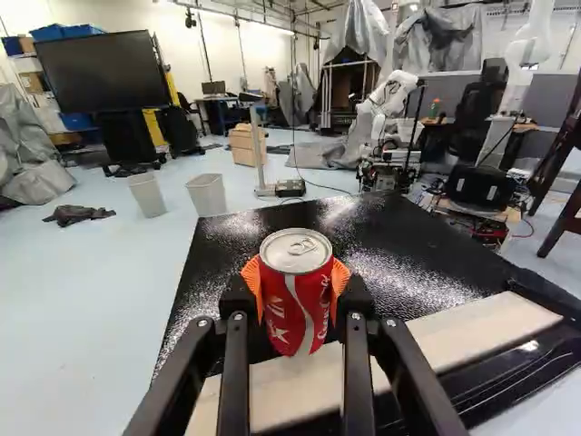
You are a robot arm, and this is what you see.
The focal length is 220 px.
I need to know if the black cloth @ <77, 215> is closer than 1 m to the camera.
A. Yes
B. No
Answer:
B. No
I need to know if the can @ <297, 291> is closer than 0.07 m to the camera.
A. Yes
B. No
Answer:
B. No
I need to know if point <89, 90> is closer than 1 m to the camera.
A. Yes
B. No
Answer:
B. No
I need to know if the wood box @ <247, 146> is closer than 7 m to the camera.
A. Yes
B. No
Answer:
A. Yes
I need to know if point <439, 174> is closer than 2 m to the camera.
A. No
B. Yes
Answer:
A. No
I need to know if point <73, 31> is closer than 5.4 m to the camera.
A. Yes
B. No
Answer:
A. Yes
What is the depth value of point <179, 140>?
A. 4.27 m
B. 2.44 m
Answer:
A. 4.27 m
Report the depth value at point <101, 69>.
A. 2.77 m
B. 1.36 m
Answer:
A. 2.77 m
